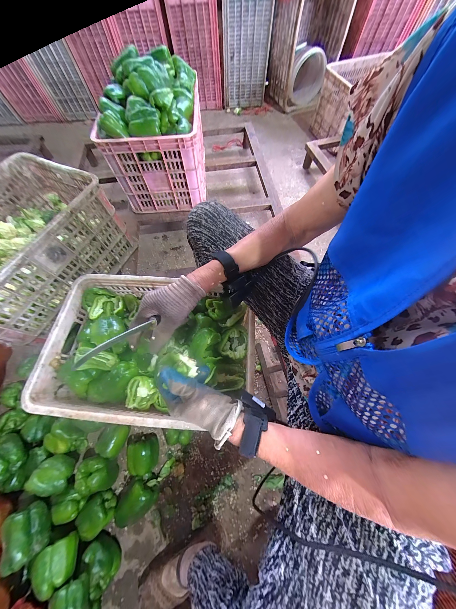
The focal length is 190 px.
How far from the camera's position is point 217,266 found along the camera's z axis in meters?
0.319

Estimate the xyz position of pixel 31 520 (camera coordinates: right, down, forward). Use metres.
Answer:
(-0.469, 0.515, 0.457)

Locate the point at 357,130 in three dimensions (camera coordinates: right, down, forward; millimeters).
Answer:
(137, -184, 203)

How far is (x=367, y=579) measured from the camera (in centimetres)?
21.5

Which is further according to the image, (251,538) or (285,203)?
(285,203)

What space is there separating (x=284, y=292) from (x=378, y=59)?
6.047 feet

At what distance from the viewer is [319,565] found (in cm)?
22.5

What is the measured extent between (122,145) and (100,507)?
1.077m

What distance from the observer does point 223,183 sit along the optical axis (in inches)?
44.79

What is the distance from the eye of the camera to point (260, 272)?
38.4 centimetres

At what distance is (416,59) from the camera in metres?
0.148

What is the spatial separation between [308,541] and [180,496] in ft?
1.627

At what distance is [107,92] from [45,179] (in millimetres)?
356

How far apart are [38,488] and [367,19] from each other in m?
2.669

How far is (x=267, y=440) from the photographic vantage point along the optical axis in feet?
0.853

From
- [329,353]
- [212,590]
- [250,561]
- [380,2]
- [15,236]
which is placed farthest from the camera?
[380,2]

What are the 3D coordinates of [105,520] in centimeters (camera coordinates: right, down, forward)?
(-33.1, 58.5, 51.8)

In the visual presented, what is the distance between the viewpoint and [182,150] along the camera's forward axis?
66.0 centimetres

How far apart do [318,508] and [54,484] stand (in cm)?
67.2

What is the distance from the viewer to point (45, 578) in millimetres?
423

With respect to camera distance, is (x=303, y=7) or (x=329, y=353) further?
(x=303, y=7)

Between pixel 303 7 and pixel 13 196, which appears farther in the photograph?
pixel 303 7

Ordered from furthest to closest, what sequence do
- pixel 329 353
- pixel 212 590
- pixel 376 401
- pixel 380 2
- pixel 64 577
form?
1. pixel 380 2
2. pixel 64 577
3. pixel 212 590
4. pixel 329 353
5. pixel 376 401
